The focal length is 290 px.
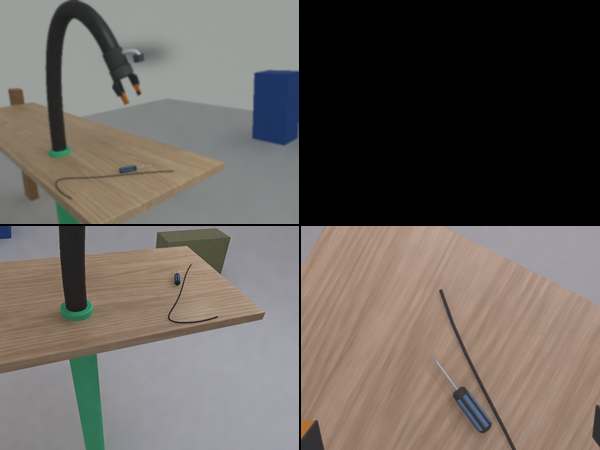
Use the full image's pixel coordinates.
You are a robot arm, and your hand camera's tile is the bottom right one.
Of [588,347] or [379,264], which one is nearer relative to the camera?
[588,347]

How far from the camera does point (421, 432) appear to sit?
0.370 m

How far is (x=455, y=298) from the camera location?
376mm

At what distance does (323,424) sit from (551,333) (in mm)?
317

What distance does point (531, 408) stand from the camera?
0.360 m

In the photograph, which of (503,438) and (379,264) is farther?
(379,264)

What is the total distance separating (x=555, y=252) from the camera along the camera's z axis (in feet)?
4.133

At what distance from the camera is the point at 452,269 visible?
37.9 cm

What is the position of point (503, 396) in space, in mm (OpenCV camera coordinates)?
(67, 74, 364)

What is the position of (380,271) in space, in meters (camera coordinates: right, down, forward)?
(-0.093, -0.089, 0.387)

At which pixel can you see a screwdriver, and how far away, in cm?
(469, 405), 34.7 cm

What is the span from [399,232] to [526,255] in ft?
3.269

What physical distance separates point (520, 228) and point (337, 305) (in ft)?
3.599

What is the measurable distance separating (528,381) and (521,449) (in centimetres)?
8.5

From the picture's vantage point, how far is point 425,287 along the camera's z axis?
0.380m

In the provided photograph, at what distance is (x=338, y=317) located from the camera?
388mm

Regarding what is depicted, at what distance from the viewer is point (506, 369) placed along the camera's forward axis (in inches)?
14.40
